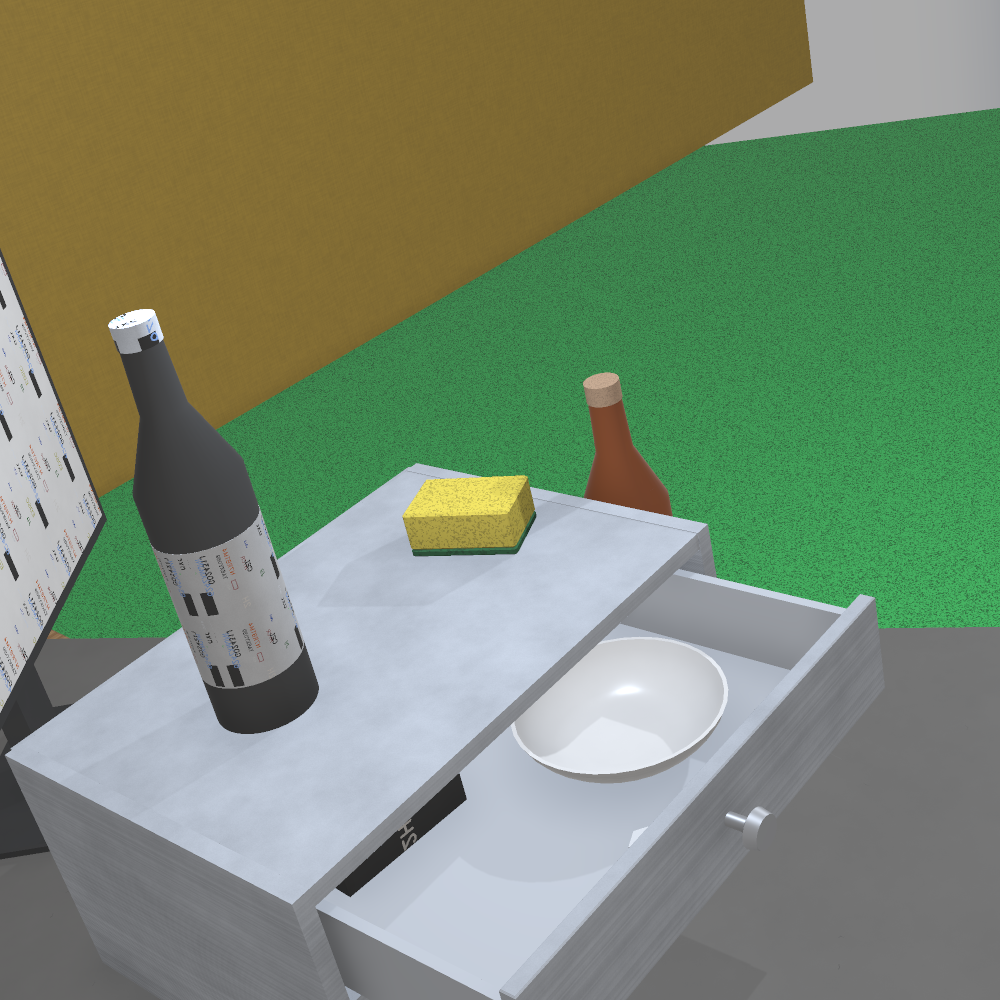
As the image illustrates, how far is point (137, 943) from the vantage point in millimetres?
1085

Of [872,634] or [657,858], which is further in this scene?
[872,634]

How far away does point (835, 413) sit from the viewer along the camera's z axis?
3376 mm

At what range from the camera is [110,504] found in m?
3.79

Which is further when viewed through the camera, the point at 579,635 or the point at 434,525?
the point at 434,525

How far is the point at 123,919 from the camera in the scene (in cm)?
107.8

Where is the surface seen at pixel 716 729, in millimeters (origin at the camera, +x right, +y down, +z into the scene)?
(159, 168, 1072)

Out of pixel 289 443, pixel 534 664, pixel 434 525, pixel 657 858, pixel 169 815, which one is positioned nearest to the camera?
pixel 657 858

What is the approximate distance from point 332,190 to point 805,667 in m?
3.46

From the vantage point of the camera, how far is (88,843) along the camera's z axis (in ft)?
3.42

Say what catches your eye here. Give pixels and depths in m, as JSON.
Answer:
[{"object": "bottle", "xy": [212, 546], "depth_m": 0.952}]

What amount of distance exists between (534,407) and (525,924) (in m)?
2.86

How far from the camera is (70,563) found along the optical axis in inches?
57.96

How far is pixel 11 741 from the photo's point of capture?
134.7 centimetres

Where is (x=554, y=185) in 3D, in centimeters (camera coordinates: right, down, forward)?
(18.3, -105.4, 489.3)

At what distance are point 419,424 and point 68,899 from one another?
263.3 centimetres

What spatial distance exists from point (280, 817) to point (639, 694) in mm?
312

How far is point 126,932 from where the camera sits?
1.09 m
